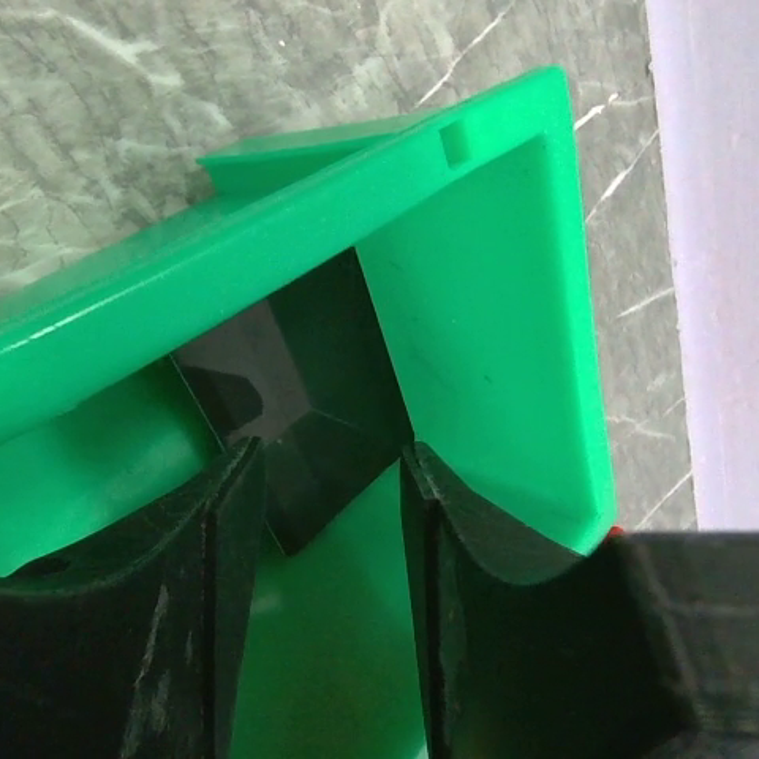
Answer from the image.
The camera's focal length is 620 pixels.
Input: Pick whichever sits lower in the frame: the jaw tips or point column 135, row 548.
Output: point column 135, row 548
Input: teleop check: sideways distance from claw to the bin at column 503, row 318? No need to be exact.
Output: 38 mm right
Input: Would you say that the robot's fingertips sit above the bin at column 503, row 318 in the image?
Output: no
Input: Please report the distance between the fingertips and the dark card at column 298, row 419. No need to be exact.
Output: 27 mm
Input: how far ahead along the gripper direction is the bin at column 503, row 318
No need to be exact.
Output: 21 mm
